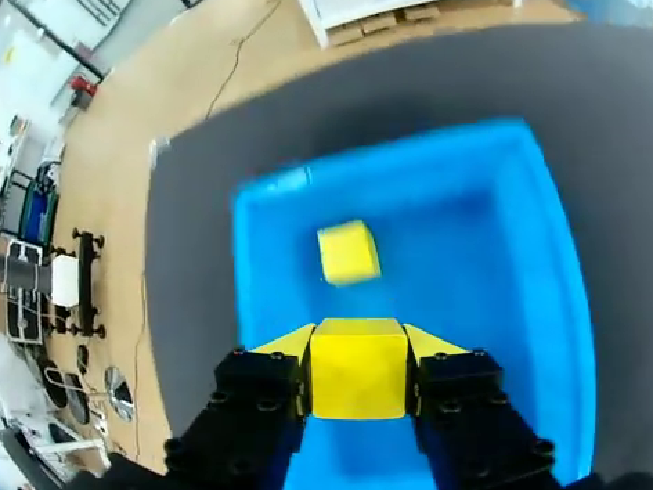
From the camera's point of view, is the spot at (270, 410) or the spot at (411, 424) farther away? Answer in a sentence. When the spot at (411, 424) and the spot at (270, 410) are compared by camera distance, the farther is the spot at (411, 424).
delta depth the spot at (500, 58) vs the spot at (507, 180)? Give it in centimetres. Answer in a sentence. The distance from the camera to the spot at (500, 58) exceeds that to the spot at (507, 180) by 4.8 cm.
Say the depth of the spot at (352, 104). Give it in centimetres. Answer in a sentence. The depth at the spot at (352, 104) is 23.8 cm.
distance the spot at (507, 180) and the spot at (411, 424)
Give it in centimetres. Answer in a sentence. The Euclidean distance from the spot at (507, 180) to the spot at (411, 424) measures 17.3 cm.
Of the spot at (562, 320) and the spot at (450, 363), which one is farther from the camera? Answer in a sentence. In this photo, of the spot at (450, 363) and the spot at (562, 320), the more distant one is the spot at (562, 320).
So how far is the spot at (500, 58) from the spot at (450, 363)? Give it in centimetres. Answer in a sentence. The distance separating the spot at (500, 58) and the spot at (450, 363) is roughly 27.5 cm.
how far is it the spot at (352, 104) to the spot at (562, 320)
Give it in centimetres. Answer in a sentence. distance from the spot at (352, 104) to the spot at (562, 320) is roughly 23.2 cm
